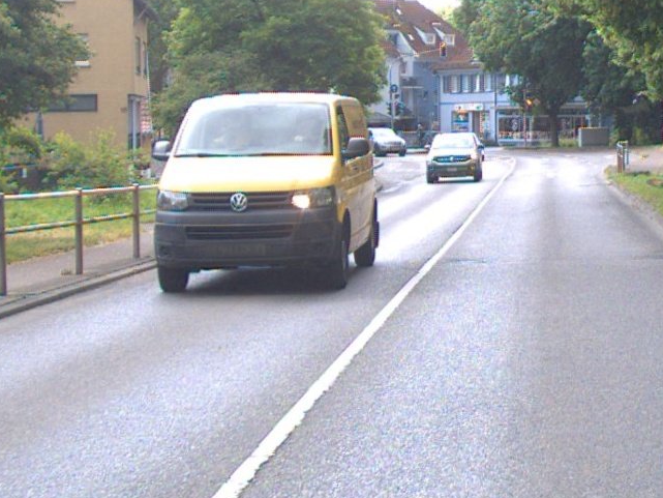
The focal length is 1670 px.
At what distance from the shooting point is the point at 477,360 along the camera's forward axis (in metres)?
11.5

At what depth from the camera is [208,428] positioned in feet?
30.2

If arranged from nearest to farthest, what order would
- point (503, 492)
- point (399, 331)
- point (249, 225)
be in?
1. point (503, 492)
2. point (399, 331)
3. point (249, 225)

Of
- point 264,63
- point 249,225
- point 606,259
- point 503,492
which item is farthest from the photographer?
point 264,63

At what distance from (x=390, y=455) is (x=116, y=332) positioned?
578cm

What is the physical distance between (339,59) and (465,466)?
42.4 m

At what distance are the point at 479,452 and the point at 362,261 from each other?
10.0 meters

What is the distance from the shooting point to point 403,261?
20437mm

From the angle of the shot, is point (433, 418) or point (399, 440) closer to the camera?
point (399, 440)

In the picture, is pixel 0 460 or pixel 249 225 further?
pixel 249 225

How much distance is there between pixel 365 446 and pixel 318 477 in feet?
2.29

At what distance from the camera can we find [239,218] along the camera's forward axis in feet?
56.5

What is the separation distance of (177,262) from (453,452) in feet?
43.2

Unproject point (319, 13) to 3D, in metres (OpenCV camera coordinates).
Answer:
(-0.38, -6.56, 49.26)

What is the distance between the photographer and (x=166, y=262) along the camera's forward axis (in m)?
21.0

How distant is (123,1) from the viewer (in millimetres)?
70634

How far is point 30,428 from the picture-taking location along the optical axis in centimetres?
936

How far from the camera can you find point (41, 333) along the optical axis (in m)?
13.8

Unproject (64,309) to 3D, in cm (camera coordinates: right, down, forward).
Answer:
(-239, 51, 1584)

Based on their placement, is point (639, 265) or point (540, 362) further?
point (639, 265)

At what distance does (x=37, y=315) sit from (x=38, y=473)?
727 cm

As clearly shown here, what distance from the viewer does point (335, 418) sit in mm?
9421

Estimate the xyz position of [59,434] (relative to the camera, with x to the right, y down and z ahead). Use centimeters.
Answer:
(-140, 91, 915)
